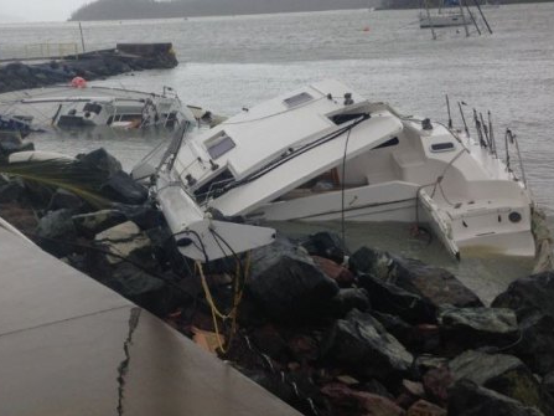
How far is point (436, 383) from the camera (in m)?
5.25
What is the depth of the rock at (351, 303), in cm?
621.1
